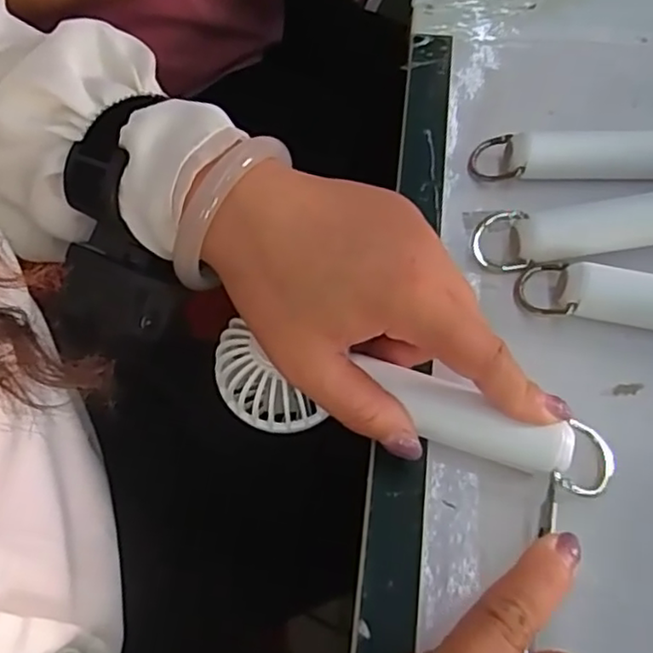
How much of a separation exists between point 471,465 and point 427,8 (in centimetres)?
29.9

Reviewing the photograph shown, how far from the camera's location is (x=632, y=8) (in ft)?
1.346

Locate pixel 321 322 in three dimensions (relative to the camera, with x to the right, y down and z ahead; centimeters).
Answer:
(-0.2, -0.3, 24.0)

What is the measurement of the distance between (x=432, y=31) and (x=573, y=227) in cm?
17.9

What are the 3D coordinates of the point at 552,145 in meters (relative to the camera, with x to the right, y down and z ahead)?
(0.117, -0.095, 0.336)

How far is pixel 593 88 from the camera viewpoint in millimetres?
377

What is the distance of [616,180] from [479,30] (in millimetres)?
139

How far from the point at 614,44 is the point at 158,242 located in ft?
1.023

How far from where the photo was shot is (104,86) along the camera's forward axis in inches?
11.07

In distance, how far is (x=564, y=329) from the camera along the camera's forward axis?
0.306 m

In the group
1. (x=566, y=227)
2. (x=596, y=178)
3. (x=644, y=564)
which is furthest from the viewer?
(x=596, y=178)

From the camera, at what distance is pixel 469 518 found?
27.3 centimetres

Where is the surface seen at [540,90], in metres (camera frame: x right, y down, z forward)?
(0.126, -0.140, 0.378)

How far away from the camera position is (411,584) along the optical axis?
0.862ft

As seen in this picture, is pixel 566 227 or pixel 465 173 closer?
pixel 566 227

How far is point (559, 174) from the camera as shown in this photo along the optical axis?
34.3cm

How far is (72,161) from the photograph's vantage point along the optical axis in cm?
27.4

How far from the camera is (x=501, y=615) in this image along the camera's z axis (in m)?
0.217

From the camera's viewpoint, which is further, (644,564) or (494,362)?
(644,564)

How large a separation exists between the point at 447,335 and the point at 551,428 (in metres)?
0.062

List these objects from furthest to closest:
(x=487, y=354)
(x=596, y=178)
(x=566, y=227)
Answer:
(x=596, y=178) → (x=566, y=227) → (x=487, y=354)

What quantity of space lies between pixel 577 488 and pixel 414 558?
0.229 feet

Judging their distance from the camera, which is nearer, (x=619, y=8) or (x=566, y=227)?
(x=566, y=227)
